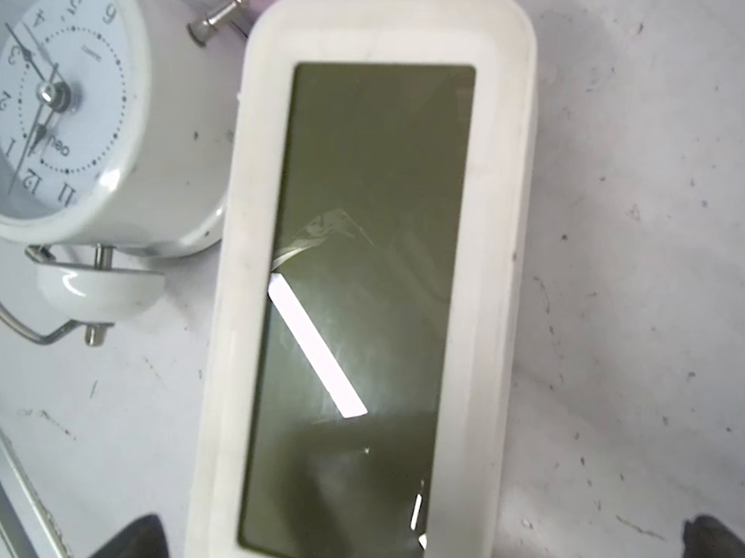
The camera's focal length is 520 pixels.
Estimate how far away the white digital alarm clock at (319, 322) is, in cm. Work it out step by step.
Actual size ≈ 6.8 cm
Opposite edges: (214, 310), (512, 346)
Apparent size = sqrt((512 - 214)^2 + (346 - 310)^2) = 300 px
Distance from the camera = focal length * actual size / apparent size = 520 * 6.8 / 300 = 11.8 cm
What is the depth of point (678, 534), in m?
0.140
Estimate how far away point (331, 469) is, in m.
0.112
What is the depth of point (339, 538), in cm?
11.1
